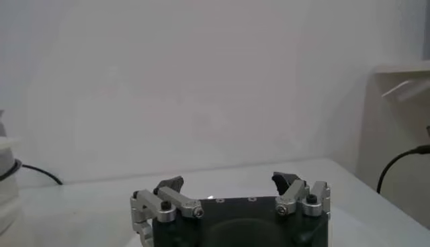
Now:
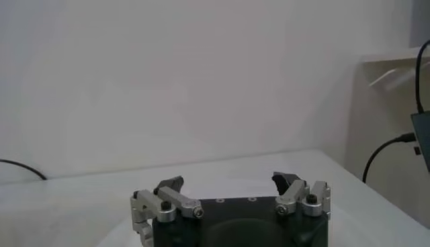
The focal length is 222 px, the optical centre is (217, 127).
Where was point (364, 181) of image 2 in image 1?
[378, 192]
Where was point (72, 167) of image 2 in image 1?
[87, 173]
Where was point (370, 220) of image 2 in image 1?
[387, 234]
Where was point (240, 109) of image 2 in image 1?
[252, 118]
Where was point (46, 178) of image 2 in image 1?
[61, 183]
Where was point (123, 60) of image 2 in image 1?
[139, 69]
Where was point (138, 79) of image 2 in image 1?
[152, 88]
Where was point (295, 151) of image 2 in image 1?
[307, 161]
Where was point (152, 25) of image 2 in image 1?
[167, 36]
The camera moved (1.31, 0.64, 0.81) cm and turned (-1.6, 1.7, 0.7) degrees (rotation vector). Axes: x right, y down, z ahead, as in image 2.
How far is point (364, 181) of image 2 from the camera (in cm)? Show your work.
In image 1: (378, 192)
Lens distortion: small
With the camera's turn undone = (378, 192) rotated by (1.6, -1.7, -0.7) degrees = (368, 182)
Shift in x = 368 - 364 = 4 px, too small to triangulate
Estimated depth ≈ 44.0 cm
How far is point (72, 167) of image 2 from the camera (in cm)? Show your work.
In image 1: (87, 173)
Lens distortion: small
With the camera's turn undone = (87, 173) rotated by (1.6, -1.7, -0.7) degrees = (79, 169)
Shift in x = 79 - 72 = 7 px, too small to triangulate
Estimated depth ≈ 58.7 cm
